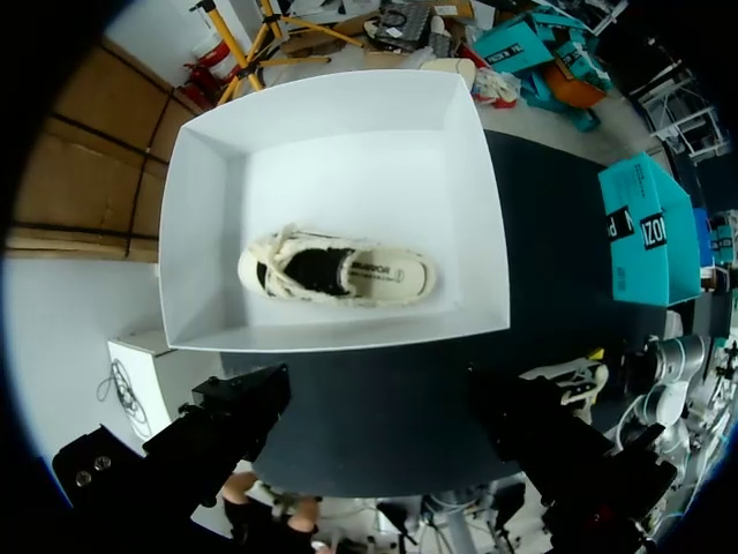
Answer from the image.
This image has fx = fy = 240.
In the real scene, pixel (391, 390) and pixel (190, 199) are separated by 408 millimetres, point to point.
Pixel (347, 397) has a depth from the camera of 343 millimetres.
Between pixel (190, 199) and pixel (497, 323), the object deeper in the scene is pixel (190, 199).
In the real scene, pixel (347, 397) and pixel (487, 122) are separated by 1497 millimetres, point to point.
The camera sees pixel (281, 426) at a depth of 346 millimetres.
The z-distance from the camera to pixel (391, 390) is 342 millimetres.
